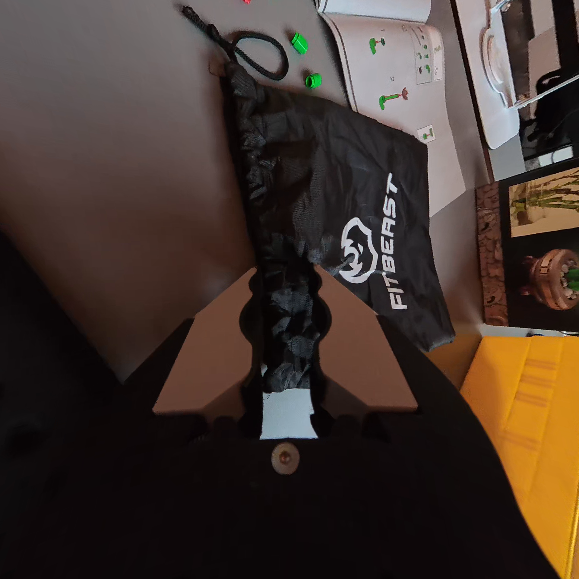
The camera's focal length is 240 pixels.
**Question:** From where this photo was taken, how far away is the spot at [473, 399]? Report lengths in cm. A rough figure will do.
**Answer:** ~28 cm

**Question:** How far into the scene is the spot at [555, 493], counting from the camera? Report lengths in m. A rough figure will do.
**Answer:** ~0.19 m

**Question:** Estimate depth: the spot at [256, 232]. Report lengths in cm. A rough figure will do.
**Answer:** ~14 cm

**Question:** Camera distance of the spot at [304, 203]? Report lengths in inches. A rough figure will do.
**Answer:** ~6 in

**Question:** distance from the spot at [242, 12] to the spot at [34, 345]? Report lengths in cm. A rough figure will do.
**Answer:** ~22 cm

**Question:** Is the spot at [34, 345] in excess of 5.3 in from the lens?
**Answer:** No

